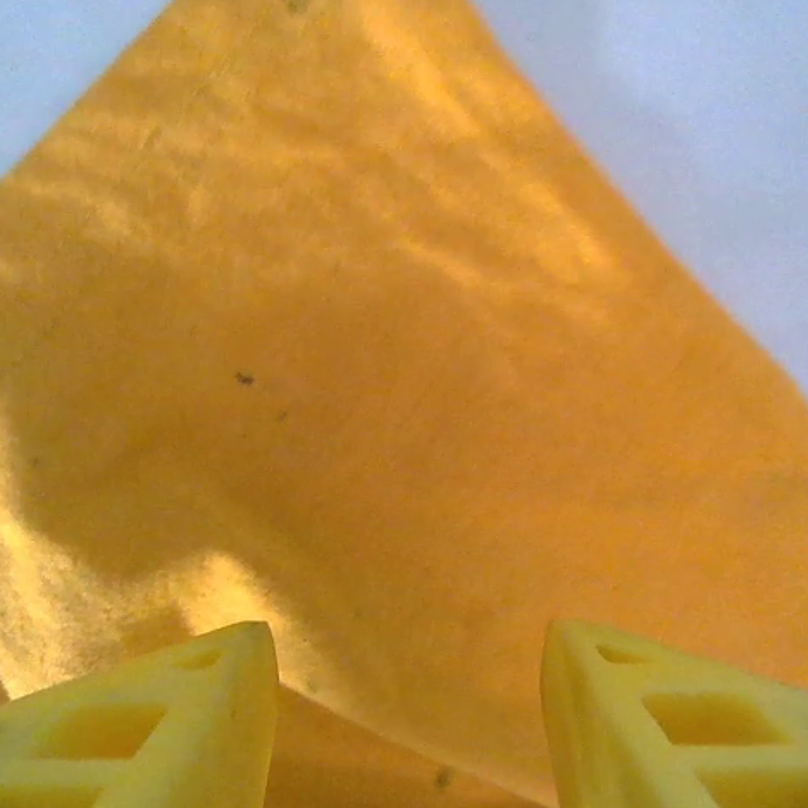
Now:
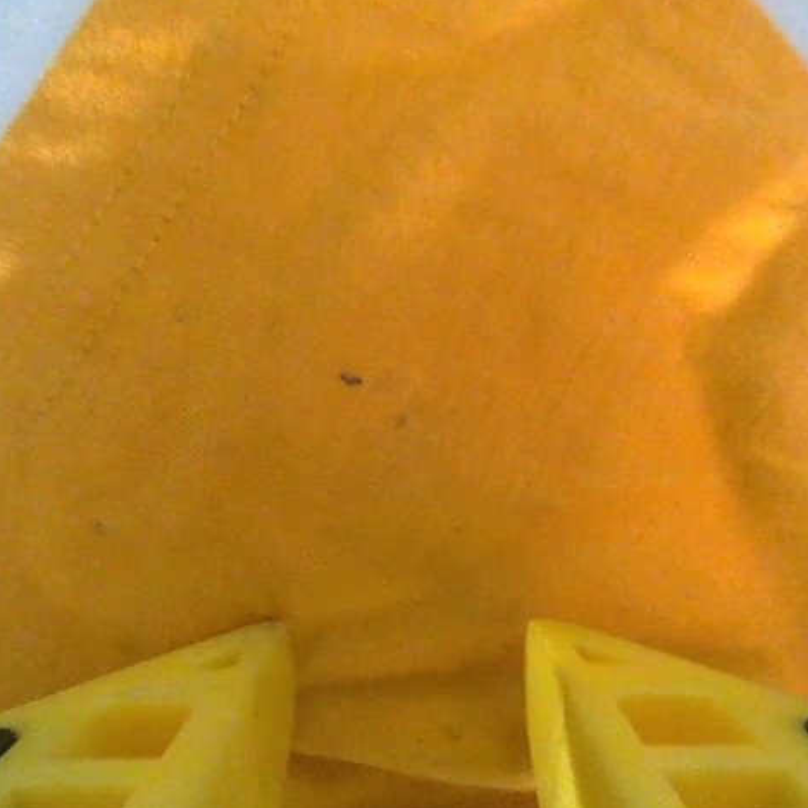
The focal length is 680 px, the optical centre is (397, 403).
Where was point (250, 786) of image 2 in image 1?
on the gripper
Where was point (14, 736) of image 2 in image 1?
on the gripper
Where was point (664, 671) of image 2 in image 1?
on the gripper
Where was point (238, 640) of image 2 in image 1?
on the gripper
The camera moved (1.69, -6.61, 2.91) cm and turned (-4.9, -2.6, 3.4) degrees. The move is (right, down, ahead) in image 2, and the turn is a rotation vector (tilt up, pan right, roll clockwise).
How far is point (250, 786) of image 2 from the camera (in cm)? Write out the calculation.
Match in image 1: it moves with the camera, so can't triangulate
Depth ≈ 7.2 cm
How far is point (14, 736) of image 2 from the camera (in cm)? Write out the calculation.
Match in image 1: it moves with the camera, so can't triangulate
Depth ≈ 6.3 cm
